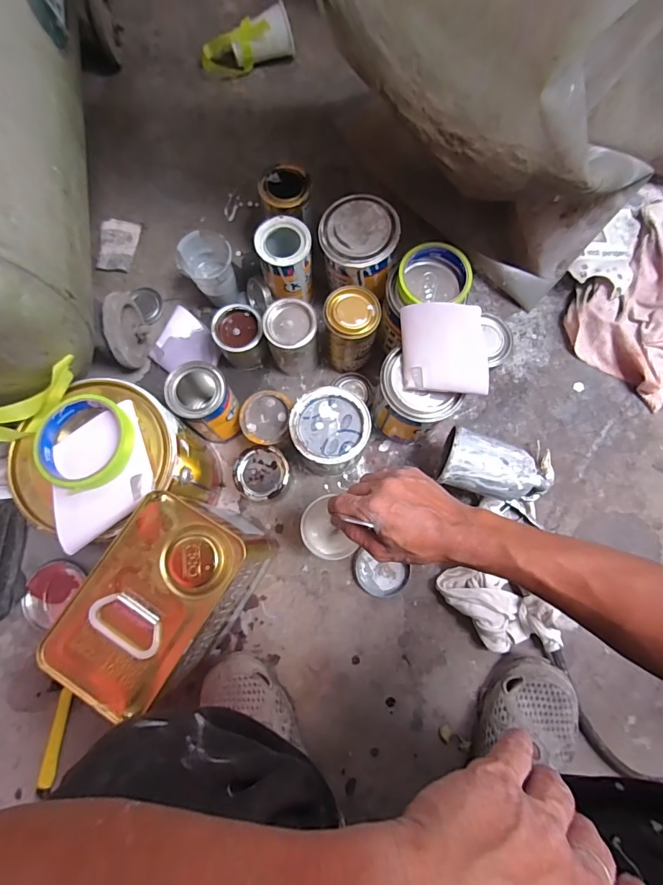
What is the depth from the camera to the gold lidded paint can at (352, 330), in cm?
59.0
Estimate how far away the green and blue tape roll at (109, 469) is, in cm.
40.1
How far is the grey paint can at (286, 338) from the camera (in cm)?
60.8
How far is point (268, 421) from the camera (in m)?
0.565
